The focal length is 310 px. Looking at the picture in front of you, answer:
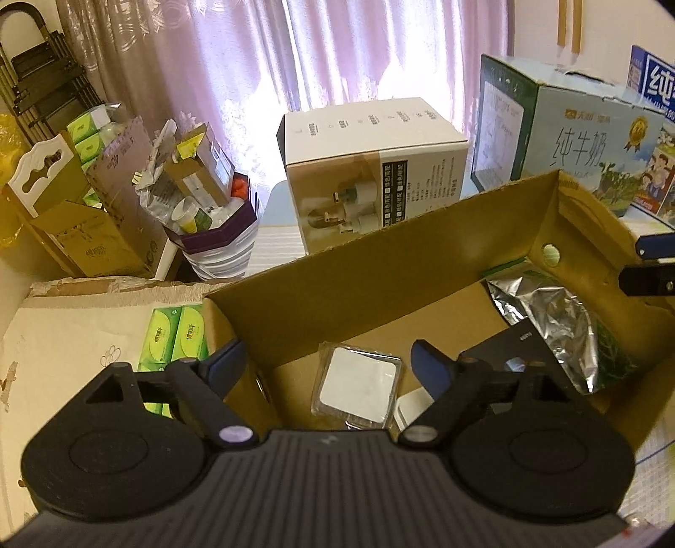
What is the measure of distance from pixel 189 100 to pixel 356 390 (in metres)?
1.328

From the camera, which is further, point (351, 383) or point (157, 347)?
point (157, 347)

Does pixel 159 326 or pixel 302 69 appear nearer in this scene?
pixel 159 326

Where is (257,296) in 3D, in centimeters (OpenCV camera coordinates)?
(-4.6, 1.9, 20.0)

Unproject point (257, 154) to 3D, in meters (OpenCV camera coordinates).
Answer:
(-0.316, -0.497, 1.291)

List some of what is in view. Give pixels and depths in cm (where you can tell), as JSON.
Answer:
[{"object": "black box", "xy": [506, 350], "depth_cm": 21.5}, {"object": "open brown cardboard box", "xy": [379, 269], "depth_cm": 23.0}, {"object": "clear-wrapped white square pack", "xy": [357, 389]}, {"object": "bag", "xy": [210, 219], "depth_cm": 79.6}, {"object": "white appliance box", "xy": [371, 168], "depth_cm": 27.5}]

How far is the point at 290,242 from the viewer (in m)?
0.387

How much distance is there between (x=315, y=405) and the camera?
0.212 meters

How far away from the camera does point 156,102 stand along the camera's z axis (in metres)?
1.086

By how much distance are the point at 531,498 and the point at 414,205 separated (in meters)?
0.304

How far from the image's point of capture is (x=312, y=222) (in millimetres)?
315

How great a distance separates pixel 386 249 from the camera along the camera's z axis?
0.218 m

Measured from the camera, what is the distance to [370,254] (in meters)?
0.214

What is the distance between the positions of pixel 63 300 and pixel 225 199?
683 mm

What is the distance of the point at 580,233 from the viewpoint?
22.9 cm

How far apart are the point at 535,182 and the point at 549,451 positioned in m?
0.254

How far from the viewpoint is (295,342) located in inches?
10.18

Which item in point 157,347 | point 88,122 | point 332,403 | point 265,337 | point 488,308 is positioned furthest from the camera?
point 88,122
